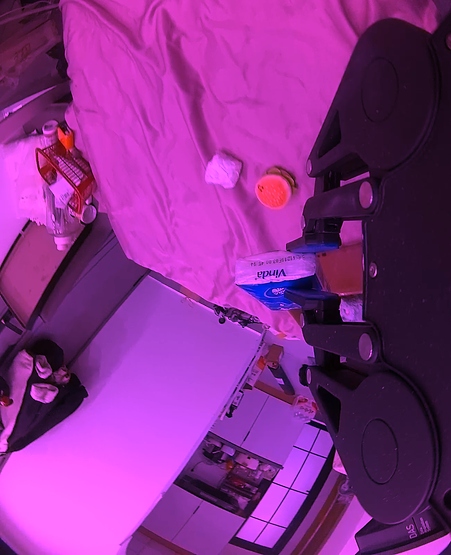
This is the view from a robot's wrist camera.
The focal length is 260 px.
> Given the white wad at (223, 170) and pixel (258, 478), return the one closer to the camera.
white wad at (223, 170)
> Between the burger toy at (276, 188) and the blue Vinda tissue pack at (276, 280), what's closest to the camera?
blue Vinda tissue pack
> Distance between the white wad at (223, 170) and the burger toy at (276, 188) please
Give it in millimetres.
70
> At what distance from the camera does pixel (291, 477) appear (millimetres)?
2095
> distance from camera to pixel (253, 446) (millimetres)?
1988
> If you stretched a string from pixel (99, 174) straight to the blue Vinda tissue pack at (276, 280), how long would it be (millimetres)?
524
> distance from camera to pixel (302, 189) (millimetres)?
309
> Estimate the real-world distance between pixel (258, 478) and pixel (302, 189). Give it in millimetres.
2853
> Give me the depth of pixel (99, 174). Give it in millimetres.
492
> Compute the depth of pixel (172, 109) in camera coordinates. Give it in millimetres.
290
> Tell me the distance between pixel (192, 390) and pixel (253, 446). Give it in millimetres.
1275
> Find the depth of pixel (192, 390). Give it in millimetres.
1300
